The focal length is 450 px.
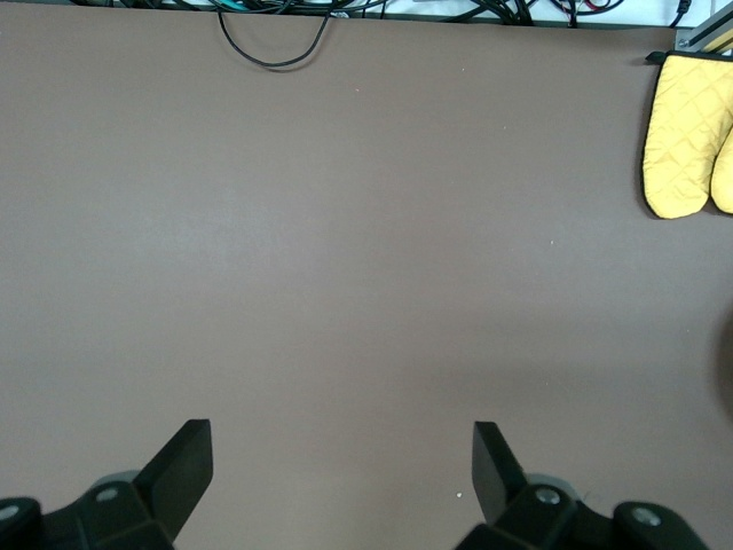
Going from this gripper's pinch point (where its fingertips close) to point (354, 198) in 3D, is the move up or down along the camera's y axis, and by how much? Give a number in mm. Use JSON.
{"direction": "up", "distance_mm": 179}

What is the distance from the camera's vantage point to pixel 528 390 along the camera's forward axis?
645mm

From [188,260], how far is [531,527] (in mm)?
625

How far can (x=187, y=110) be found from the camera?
63.6 cm

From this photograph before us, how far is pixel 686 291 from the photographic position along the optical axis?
25.43 inches

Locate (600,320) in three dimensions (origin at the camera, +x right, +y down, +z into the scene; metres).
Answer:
(0.337, 0.059, 0.645)

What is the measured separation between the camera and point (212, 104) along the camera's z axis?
0.636 metres

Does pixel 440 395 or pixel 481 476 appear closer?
pixel 481 476

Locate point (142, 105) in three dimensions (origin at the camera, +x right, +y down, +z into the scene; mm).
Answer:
(-328, -251, 636)

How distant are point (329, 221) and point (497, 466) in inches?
21.43

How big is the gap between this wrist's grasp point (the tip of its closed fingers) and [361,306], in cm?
47.7

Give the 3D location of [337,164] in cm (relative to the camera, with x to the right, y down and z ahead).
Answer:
(-4.7, -16.6, 63.8)

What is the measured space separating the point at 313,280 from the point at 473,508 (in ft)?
1.338

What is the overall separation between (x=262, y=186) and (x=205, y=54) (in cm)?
20.8

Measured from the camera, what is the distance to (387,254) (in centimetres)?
64.0

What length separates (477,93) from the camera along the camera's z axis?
63.9 cm

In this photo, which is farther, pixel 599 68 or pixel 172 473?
pixel 599 68

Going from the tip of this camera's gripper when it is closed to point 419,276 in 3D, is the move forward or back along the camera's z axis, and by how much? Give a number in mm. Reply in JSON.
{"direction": "forward", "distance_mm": 477}

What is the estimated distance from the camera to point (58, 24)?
24.93 inches

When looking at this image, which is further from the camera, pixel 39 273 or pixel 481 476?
pixel 39 273

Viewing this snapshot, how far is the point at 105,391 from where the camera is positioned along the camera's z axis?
2.101 feet

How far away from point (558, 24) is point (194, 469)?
74.5cm

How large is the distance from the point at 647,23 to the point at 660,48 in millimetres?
41

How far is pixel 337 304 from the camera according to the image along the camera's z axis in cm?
64.0

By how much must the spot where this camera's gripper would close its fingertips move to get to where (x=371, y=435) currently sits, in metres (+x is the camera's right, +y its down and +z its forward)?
(0.013, 0.164, 0.480)
